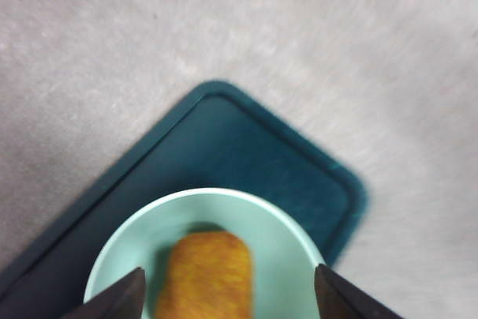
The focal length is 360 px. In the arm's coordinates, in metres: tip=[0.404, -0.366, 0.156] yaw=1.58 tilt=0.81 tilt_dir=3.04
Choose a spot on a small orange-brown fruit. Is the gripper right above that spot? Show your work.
Small orange-brown fruit: at (204, 294)
Spot straight below the gripper: (219, 305)
Error right in the picture ~ -0.008 m
Error up in the picture ~ 0.006 m
Picture right, in the arm's axes = (cos(yaw), sin(yaw)) = (cos(1.58), sin(1.58)) = (-0.009, 1.000)
Picture up, in the arm's axes = (-sin(yaw), cos(yaw)) = (-1.000, -0.009)
Move = error right * picture right + error up * picture up = -0.008 * (-0.009, 1.000) + 0.006 * (-1.000, -0.009) = (-0.006, -0.008) m
Goal = tip + move = (0.404, -0.366) + (-0.006, -0.008) = (0.398, -0.374) m
Distance to move = sqrt((-0.006)**2 + (-0.008)**2) = 0.010 m
Lined up (within 0.02 m)? 0.010 < 0.02, so yes
